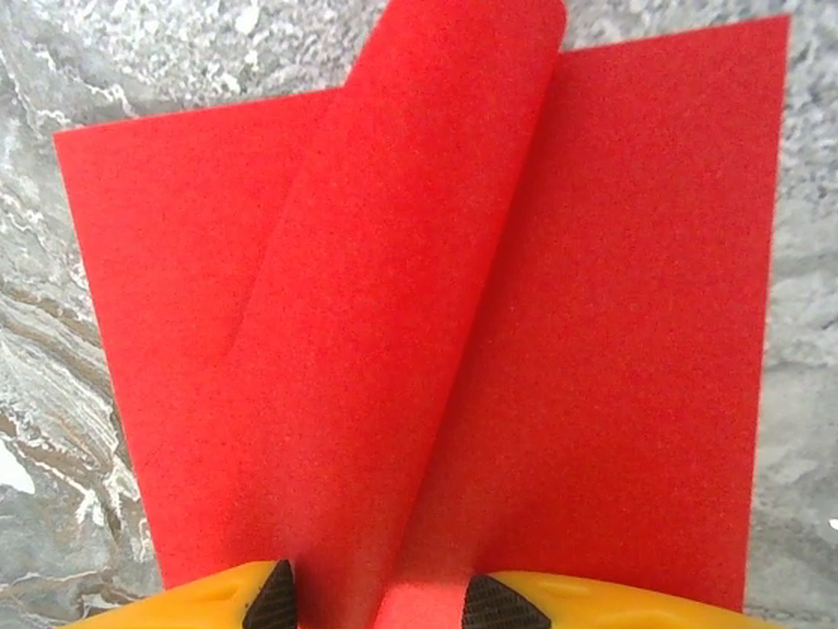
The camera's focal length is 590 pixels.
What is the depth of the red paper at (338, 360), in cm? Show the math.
Physical span ~ 8.1 cm
Opposite edges: (109, 360), (759, 360)
Apparent span = 759 - 109 = 650 px
Distance from the camera = focal length * physical span / apparent span = 590 * 8.1 / 650 = 7.4 cm
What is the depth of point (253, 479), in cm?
8.4
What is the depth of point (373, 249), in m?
0.07
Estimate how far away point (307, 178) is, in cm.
6.6
